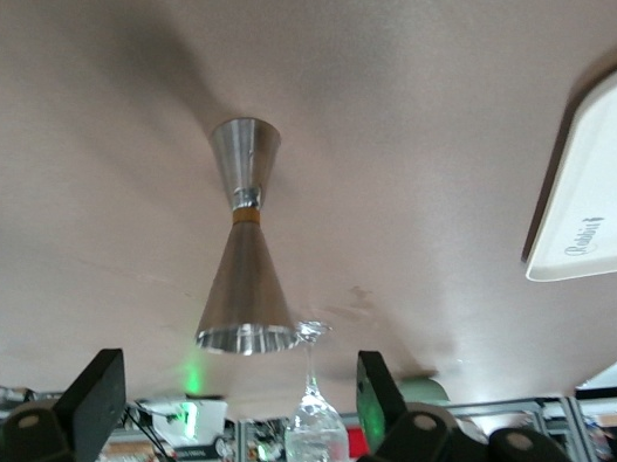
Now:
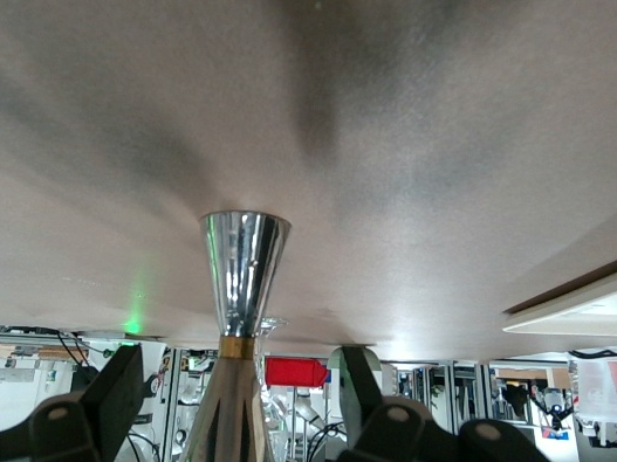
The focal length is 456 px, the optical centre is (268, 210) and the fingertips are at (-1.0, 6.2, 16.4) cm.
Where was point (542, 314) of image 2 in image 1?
[544, 243]
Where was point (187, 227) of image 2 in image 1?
[202, 154]
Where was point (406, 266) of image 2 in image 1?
[415, 188]
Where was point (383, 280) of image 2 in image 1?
[397, 215]
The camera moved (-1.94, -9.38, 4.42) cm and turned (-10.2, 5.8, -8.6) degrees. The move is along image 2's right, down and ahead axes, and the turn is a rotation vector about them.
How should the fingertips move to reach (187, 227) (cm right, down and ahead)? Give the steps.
Same point in image 1: (202, 154)
Lens distortion: small
Corrected for the turn = (202, 154) rotated by (10.2, -5.8, 8.6) degrees = (166, 53)
Parallax in y = 53 - 227 = -174 px
Pixels from centre = 53 - 210 = -157 px
Depth = (focal length · move down - pixels from centre · move ahead) / parallax = (456 · (-9.38) - (-157) · 4.42) / (-174) = (-4277.28 - (-693.94)) / (-174) = -3583.34 / (-174) = 20.6 cm
Right of the camera = (x - centre x) · depth / focal length = (187 - 268) · 20.6 / 456 = -3.7 cm
Down from the camera = (y - centre y) · depth / focal length = (227 - 210) · 20.6 / 456 = 0.8 cm
Offset = (right, down, depth) - fingertips = (-3.7, 0.8, 20.6) - (-1.0, 6.2, 16.4) = (-2.7, -5.4, 4.2) cm
Between the fingers? no
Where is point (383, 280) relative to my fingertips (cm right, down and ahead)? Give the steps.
Same point in image 1: (397, 215)
Lens distortion: small
Corrected for the turn = (397, 215) rotated by (10.2, -5.8, 8.6) degrees = (353, 150)
Parallax in y = 150 - 280 = -130 px
Pixels from centre = 150 - 210 = -60 px
Depth = (focal length · move down - pixels from centre · move ahead) / parallax = (456 · (-9.38) - (-60) · 4.42) / (-130) = (-4277.28 - (-265.2)) / (-130) = -4012.08 / (-130) = 30.9 cm
Right of the camera = (x - centre x) · depth / focal length = (383 - 268) · 30.9 / 456 = 7.8 cm
Down from the camera = (y - centre y) · depth / focal length = (280 - 210) · 30.9 / 456 = 4.7 cm
Offset = (right, down, depth) - fingertips = (7.8, 4.7, 30.9) - (-1.0, 6.2, 16.4) = (8.8, -1.5, 14.5) cm
Between the fingers? no
